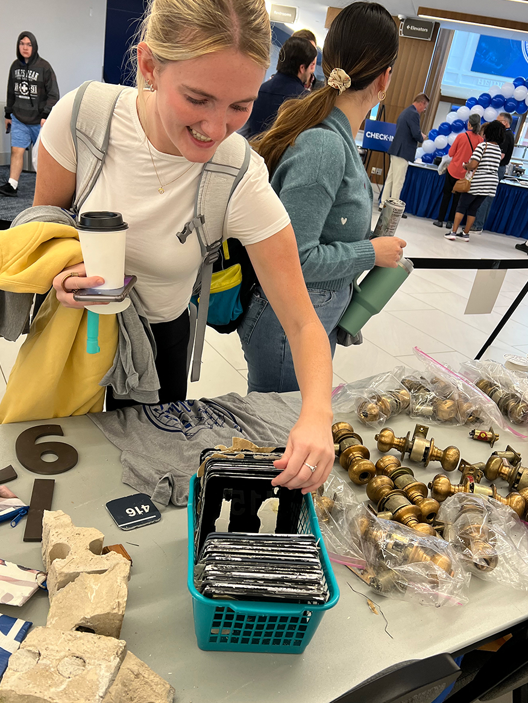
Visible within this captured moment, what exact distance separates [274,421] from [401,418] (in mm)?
441

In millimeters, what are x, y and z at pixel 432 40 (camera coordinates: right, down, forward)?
(3610, -6673, 12265)

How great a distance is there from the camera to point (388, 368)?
4.16m

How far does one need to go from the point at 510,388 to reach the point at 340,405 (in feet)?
2.22

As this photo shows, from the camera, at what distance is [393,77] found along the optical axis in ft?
40.5

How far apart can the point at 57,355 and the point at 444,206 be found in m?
9.80

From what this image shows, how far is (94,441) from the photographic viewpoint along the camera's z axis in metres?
1.37

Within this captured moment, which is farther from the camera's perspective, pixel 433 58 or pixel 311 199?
pixel 433 58

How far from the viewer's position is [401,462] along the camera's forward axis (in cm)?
155

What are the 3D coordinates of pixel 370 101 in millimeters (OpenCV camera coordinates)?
(337, -788, 1800)

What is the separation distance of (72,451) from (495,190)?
355 inches

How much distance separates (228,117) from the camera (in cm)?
106

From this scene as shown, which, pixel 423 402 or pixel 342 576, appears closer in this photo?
pixel 342 576

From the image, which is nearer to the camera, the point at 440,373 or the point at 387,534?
the point at 387,534

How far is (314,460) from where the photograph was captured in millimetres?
1014

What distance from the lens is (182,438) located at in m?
1.44

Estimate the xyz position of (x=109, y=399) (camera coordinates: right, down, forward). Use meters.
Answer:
(-0.44, 0.14, 1.62)

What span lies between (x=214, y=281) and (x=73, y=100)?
24.7 inches

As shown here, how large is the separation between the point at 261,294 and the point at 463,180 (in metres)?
8.20

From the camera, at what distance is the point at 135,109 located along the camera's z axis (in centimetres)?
125

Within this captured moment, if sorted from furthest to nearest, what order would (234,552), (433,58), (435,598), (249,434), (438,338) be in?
(433,58) → (438,338) → (249,434) → (435,598) → (234,552)

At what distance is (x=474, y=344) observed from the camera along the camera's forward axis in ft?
16.5

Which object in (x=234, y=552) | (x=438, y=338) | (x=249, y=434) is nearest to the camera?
(x=234, y=552)
